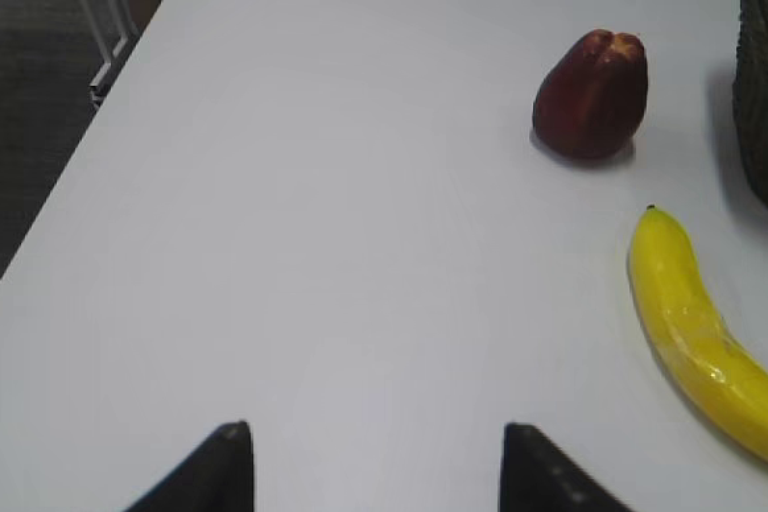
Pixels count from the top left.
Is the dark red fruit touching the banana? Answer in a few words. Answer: No, they are apart.
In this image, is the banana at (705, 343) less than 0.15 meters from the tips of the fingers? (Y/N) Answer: N.
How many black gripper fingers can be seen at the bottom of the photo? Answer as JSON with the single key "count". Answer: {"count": 2}
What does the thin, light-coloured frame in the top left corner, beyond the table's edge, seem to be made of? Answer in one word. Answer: Metal
